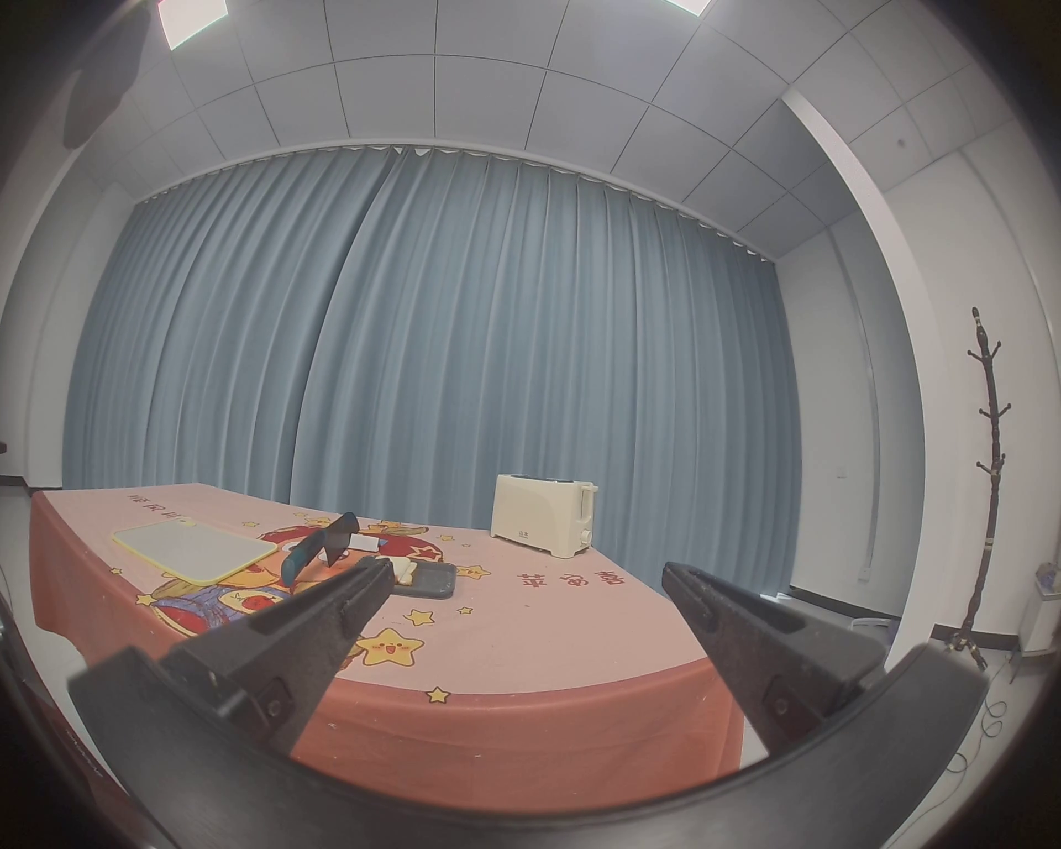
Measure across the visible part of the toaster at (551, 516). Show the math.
Actual size: about 24.0 cm
Edges: (493, 510), (593, 522)
Size in pixels = sqrt((593 - 493)^2 + (522 - 510)^2) = 101 px
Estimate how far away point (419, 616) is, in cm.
29.3
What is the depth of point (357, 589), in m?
0.069
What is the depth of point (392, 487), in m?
1.157
